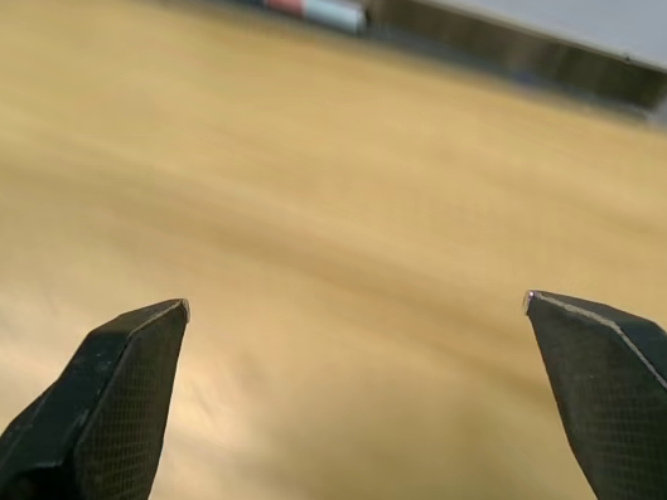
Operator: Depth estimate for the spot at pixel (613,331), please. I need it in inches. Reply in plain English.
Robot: It's about 3 inches away.
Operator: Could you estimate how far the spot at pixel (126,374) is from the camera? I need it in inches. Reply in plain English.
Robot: Looks like 3 inches.
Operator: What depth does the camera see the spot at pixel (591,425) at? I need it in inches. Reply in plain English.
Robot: It's roughly 3 inches from the lens.
